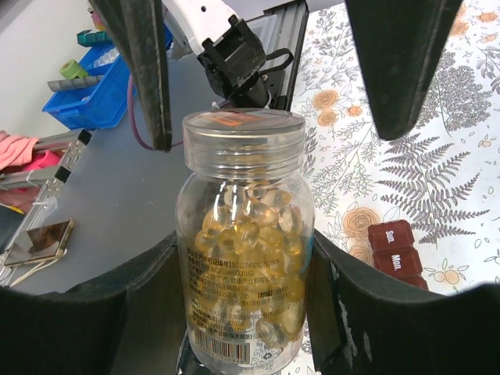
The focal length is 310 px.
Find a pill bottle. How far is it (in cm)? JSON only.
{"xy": [245, 207], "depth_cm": 9.5}
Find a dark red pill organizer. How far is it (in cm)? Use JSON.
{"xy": [396, 258], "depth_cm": 28.6}
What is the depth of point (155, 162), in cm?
57.2
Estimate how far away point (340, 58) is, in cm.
50.2
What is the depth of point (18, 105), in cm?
175.3
